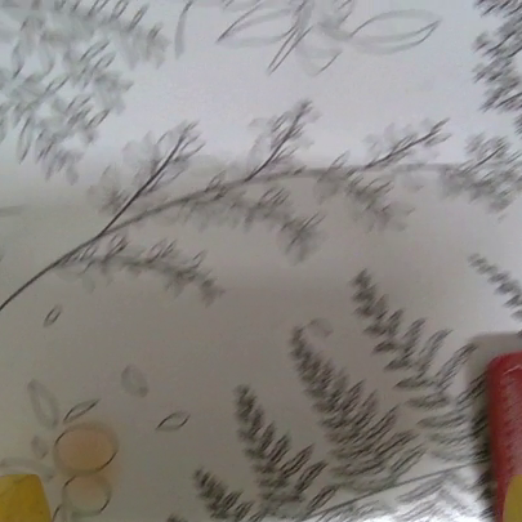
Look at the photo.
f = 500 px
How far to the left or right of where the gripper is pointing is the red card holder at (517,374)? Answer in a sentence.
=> The horizontal offset in the image from the tool tip to the red card holder is 52 mm to the right.
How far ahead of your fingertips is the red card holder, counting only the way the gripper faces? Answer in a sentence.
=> Along where the gripper points, the separation between its tips and the red card holder is 30 mm.
